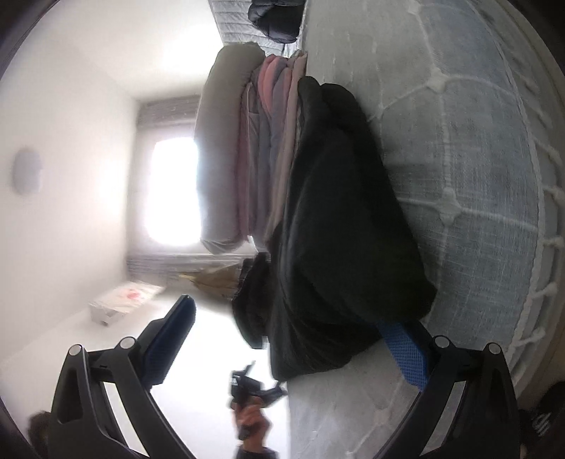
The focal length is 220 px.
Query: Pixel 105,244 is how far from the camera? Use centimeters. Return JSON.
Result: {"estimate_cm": 228.1}
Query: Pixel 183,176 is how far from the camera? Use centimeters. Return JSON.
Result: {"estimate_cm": 284.8}
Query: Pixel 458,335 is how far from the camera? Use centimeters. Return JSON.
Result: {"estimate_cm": 8.0}
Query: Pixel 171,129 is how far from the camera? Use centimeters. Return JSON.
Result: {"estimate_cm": 276.4}
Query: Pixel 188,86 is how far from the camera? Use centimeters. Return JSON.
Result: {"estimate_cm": 245.9}
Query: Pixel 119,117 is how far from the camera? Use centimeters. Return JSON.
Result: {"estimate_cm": 222.0}
